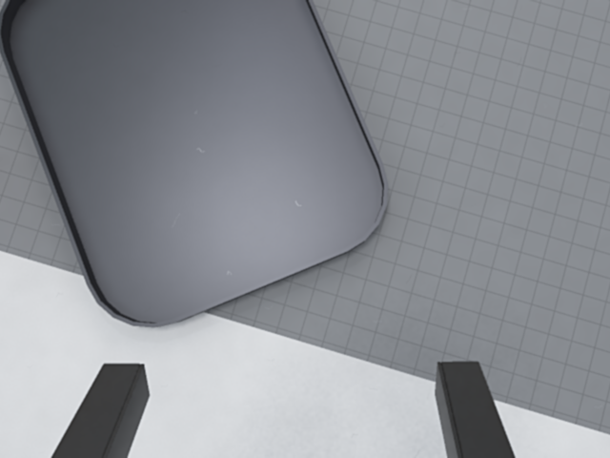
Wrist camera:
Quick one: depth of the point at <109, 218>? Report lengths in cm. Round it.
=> Estimated at 36 centimetres.
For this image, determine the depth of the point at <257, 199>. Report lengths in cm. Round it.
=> Maybe 36 centimetres.
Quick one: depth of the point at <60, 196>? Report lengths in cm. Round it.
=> Around 36 centimetres.
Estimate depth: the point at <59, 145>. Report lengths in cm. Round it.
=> That's 37 centimetres.
